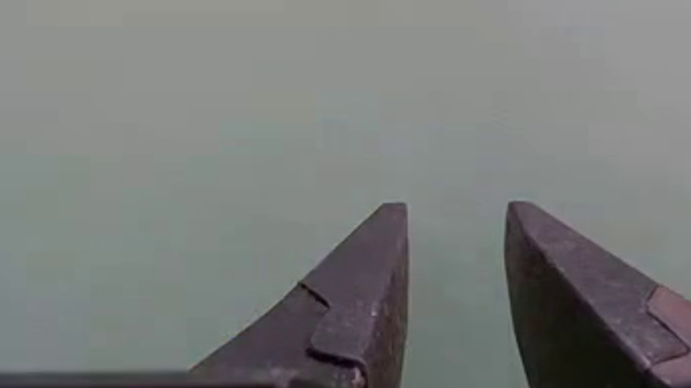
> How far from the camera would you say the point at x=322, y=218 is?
Its depth is about 141 millimeters.
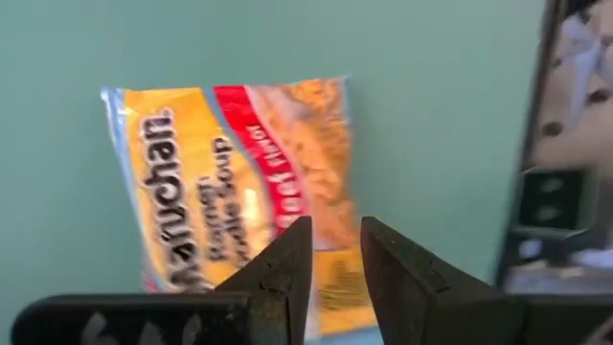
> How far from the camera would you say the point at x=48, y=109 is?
Its depth is about 148 millimeters.
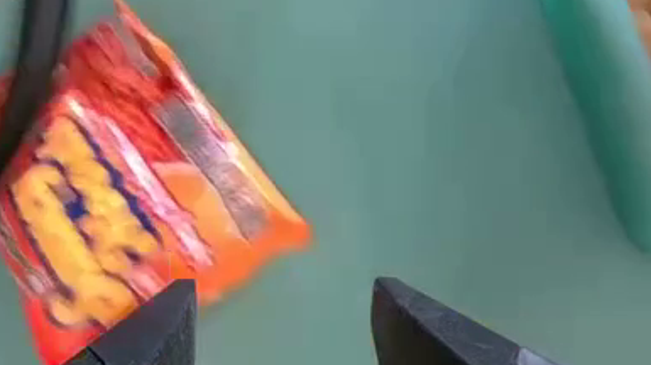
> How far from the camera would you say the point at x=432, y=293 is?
Its depth is about 231 millimeters.
